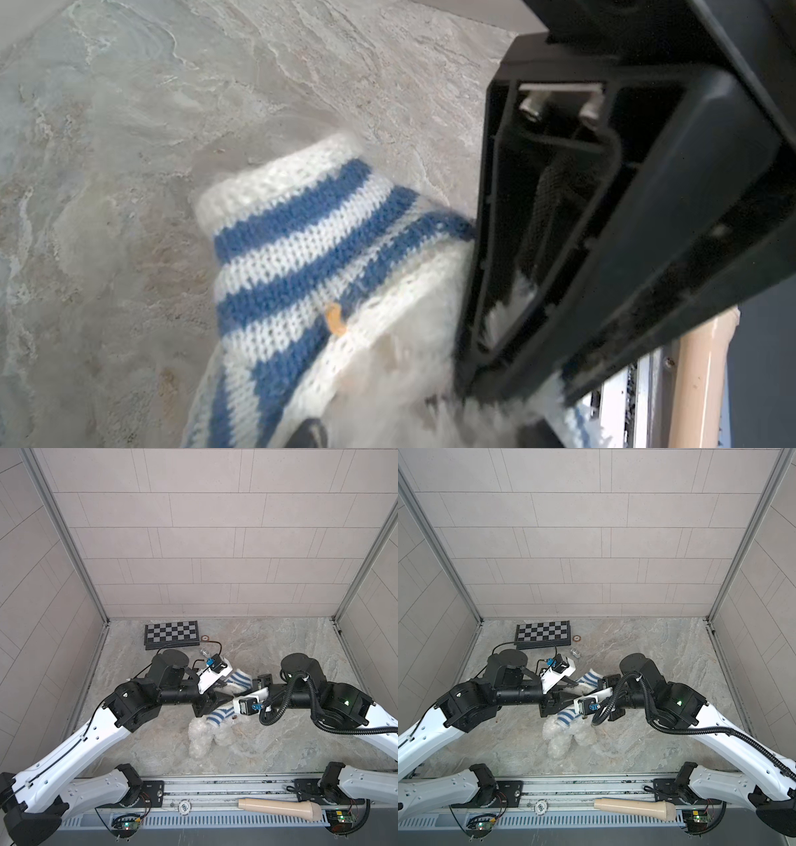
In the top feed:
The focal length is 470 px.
Does the direction the gripper faces take it within 0.6 in of the bunched striped sweater at (294, 246)? -> Nope
In the direction the fingers point, how far is the bunched striped sweater at (294, 246) ahead of the jaws? -> Around 1.1 in
